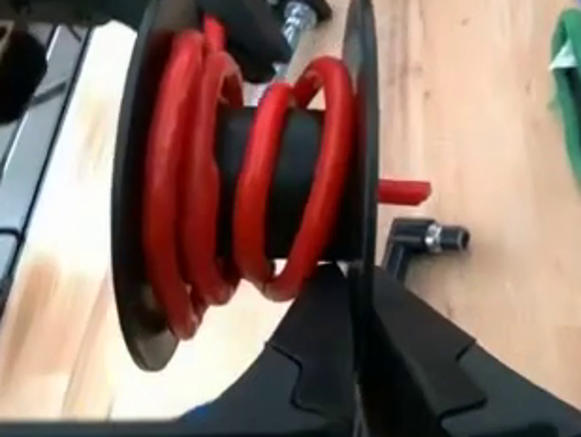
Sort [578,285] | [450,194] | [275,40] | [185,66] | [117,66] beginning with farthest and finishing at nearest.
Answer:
[117,66] > [450,194] > [578,285] > [275,40] > [185,66]

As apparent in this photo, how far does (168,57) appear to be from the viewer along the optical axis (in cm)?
10.3

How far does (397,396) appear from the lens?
7.3 cm

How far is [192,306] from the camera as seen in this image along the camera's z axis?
0.106 metres

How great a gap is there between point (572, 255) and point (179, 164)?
6.60 inches

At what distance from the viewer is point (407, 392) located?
6.9 cm

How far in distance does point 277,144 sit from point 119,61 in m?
0.433

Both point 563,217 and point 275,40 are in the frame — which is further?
point 563,217

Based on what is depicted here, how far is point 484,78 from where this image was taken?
0.271 metres

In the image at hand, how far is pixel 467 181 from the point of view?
0.831 feet

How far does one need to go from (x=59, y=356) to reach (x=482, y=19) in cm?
30.1

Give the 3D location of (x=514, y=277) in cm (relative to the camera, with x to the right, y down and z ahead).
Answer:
(8.2, 2.1, 22.5)

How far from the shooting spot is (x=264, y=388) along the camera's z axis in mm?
64

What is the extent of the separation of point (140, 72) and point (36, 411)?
1.047ft

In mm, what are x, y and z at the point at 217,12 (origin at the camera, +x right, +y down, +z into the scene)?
(-18, -50, 146)

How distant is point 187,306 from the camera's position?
10.2 centimetres

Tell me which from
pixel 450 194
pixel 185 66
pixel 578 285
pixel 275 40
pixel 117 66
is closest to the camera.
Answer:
pixel 185 66

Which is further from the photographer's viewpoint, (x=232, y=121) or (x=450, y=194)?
(x=450, y=194)

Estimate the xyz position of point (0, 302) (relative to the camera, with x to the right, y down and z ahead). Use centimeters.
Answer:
(-20.4, 5.9, 42.8)

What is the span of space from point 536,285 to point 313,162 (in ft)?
0.481

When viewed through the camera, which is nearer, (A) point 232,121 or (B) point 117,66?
(A) point 232,121

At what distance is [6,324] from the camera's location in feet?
1.375
